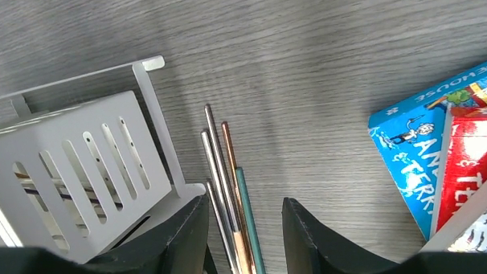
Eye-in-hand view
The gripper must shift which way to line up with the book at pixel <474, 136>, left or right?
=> right
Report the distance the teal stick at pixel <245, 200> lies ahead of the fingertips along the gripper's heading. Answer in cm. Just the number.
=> 5.0
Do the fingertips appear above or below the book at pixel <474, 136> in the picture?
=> below
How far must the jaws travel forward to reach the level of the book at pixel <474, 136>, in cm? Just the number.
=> 0.9
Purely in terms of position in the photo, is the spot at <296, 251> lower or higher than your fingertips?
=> lower
